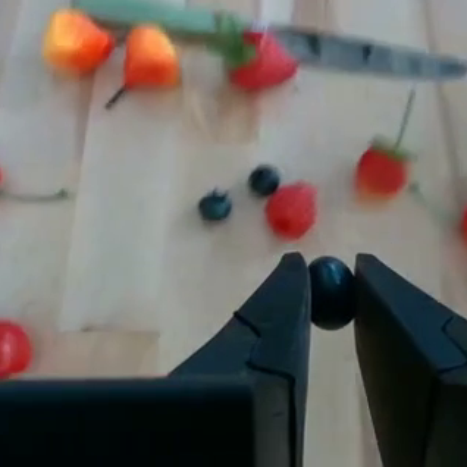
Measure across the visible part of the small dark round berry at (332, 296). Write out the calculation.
Actual span: about 1.6 cm
Opposite edges: (331, 257), (333, 329)
Apparent span = sqrt((333 - 331)^2 + (329 - 257)^2) = 72 px
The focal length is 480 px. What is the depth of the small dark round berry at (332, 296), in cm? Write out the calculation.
Depth = focal length * actual span / apparent span = 480 * 1.6 / 72 = 10.7 cm
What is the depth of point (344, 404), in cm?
20.5
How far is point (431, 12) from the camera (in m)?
0.283
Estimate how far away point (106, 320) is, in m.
0.209
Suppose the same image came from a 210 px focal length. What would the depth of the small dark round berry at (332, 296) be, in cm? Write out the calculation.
Depth = focal length * actual span / apparent span = 210 * 1.6 / 72 = 4.7 cm
